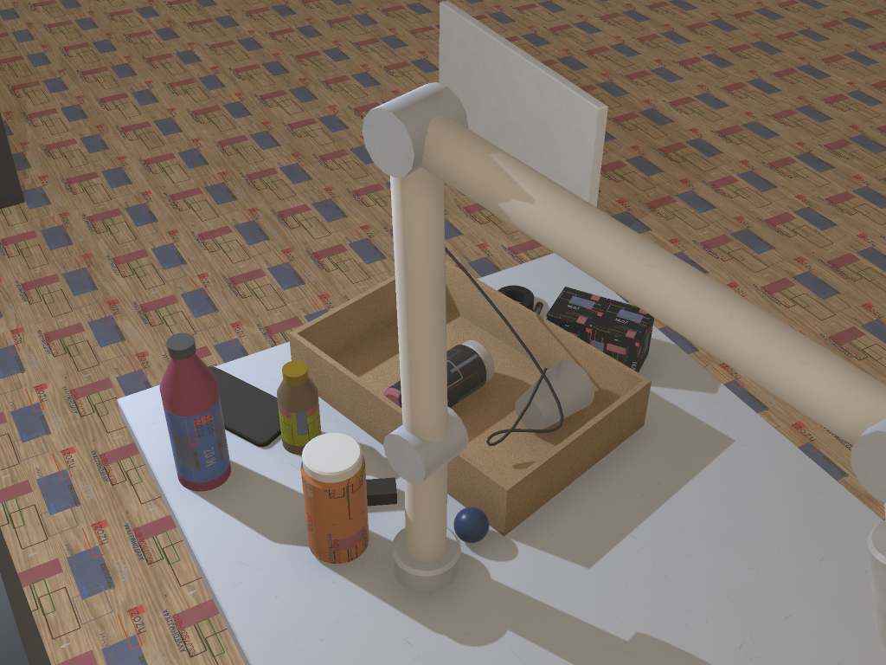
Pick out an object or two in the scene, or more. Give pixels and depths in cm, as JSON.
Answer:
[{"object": "bottle", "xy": [194, 417], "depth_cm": 117.9}]

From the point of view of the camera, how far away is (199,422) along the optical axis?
1.19 metres

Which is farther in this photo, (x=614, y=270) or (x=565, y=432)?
(x=565, y=432)

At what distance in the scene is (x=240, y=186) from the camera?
3.33m

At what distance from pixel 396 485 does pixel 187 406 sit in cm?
26.4

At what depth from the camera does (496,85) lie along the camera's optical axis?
3.18 m

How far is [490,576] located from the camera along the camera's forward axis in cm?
115.8

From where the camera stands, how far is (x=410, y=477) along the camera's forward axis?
1.04m

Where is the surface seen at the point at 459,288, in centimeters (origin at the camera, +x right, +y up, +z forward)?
(2.2, 6.1, 149.0)

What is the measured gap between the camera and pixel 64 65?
4013mm

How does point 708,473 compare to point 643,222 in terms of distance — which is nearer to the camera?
point 708,473

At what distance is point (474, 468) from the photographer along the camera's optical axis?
46.62 inches

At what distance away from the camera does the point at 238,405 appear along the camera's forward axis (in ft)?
4.45

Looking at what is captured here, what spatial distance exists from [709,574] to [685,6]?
3819 mm

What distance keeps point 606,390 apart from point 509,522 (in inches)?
9.92

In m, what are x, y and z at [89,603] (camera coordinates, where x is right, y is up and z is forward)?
(-0.693, -0.532, 2.091)

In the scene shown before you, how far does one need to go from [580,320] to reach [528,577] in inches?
14.83

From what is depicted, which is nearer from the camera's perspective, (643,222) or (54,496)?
(54,496)
